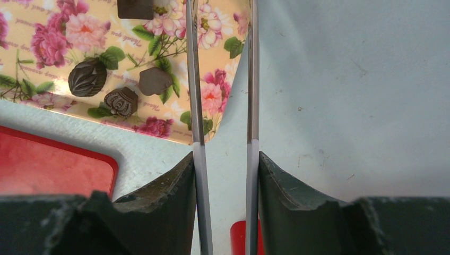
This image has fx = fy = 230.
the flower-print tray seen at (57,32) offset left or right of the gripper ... left 0.142 metres
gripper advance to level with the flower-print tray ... 0.102 metres
